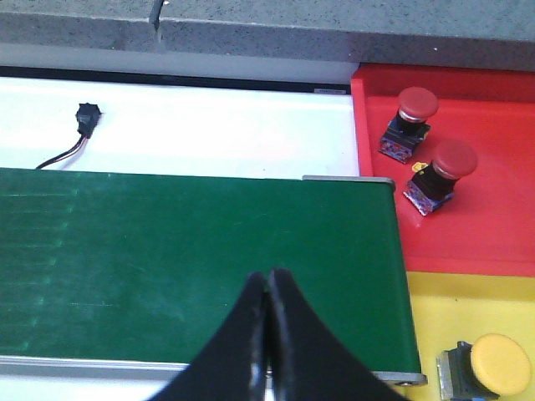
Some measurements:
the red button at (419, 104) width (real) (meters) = 0.036
